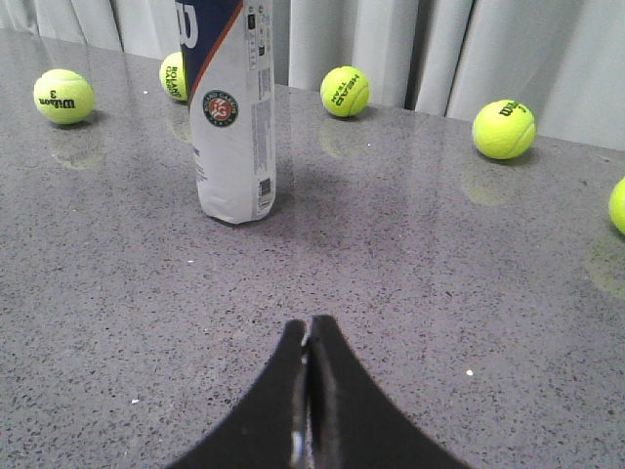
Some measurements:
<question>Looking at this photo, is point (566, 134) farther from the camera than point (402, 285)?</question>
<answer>yes</answer>
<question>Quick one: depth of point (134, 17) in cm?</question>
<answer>86.2 cm</answer>
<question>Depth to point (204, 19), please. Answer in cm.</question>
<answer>33.5 cm</answer>
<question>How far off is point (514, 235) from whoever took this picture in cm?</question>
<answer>44.4 cm</answer>
